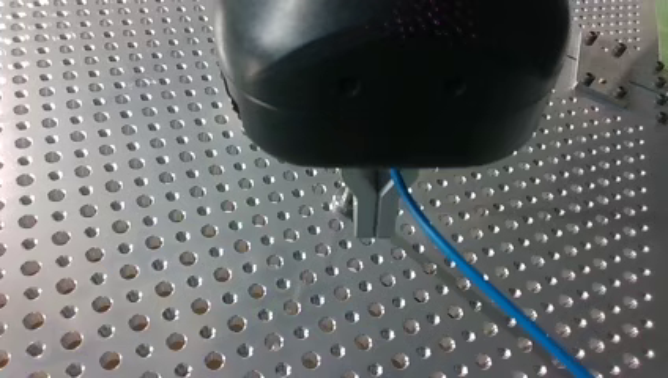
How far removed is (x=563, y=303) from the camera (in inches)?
11.01

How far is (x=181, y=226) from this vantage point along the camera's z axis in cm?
26.1

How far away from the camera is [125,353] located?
0.708ft

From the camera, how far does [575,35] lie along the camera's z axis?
1.581 ft

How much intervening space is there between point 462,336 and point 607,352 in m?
0.084

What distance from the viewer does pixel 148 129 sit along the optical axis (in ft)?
0.979

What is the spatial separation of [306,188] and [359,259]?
57 mm

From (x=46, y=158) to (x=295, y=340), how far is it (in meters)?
0.177

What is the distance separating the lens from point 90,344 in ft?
0.707

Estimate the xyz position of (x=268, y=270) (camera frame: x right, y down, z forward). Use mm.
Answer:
(-38, 35, 255)

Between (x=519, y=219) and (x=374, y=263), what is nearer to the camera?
(x=374, y=263)

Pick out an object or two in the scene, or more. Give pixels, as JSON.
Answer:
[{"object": "thin blue cable", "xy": [479, 281]}]

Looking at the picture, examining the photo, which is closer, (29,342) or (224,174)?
(29,342)

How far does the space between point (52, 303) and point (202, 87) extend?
17.1 cm

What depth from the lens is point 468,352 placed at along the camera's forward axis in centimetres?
24.9

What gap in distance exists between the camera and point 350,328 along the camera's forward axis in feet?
0.802

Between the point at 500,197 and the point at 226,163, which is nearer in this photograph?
the point at 226,163

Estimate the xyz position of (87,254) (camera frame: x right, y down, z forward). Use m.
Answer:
(-0.127, 0.025, 0.243)
